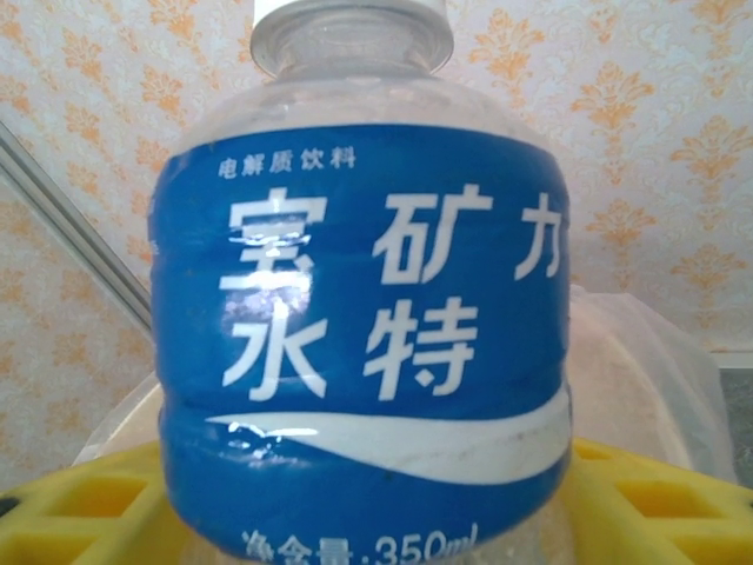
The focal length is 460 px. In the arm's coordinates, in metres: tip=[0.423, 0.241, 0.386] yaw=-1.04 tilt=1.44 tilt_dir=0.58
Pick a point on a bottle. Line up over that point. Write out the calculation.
Bottle: pixel (359, 223)
Where the gripper would land: (383, 451)
Gap right in the image ≈ 0.017 m, ignoring height (the point only appears left of the landing spot because of the viewpoint)
Gap up in the image ≈ -0.009 m, ignoring height (the point only appears above the landing spot because of the viewpoint)
Image right, in the arm's axes = (cos(yaw), sin(yaw)) = (cos(-1.04), sin(-1.04)) = (0.506, -0.862)
Image up, in the arm's axes = (-sin(yaw), cos(yaw)) = (0.862, 0.506)
Move = gap right * image right + gap up * image up = 0.017 * (0.506, -0.862) + (-0.009) * (0.862, 0.506) = (0.001, -0.019) m
New position = tip + move = (0.423, 0.241) + (0.001, -0.019) = (0.424, 0.222) m
Distance to move = sqrt(0.001^2 + (-0.019)^2) = 0.019 m
Lined up to begin with (within 0.02 m)? 0.019 < 0.02, so yes
